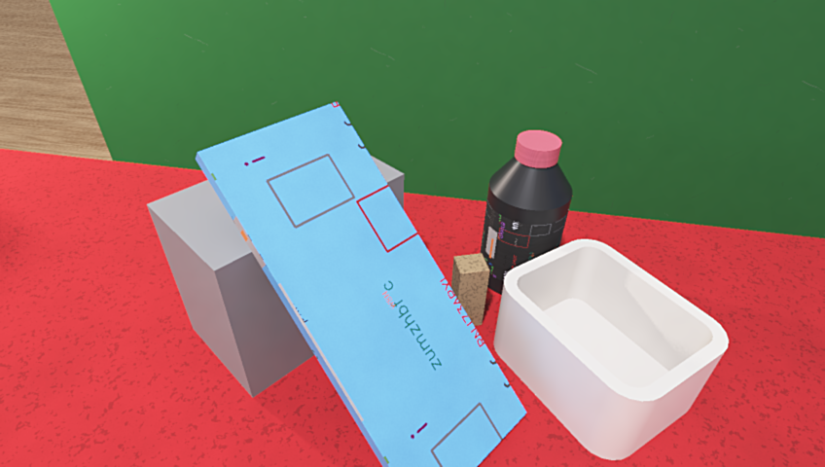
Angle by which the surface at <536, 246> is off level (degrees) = 90
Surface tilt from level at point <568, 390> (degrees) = 90
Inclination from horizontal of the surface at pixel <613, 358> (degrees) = 0
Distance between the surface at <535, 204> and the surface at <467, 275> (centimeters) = 6.8
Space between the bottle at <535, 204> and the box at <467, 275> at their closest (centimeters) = 2.5
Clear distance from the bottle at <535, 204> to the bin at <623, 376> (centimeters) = 1.2
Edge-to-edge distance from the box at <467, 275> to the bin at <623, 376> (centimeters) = 1.3
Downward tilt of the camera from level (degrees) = 38
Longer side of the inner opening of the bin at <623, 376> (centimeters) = 10.0
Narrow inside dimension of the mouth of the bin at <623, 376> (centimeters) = 7.6
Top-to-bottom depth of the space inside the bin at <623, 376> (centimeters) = 5.2
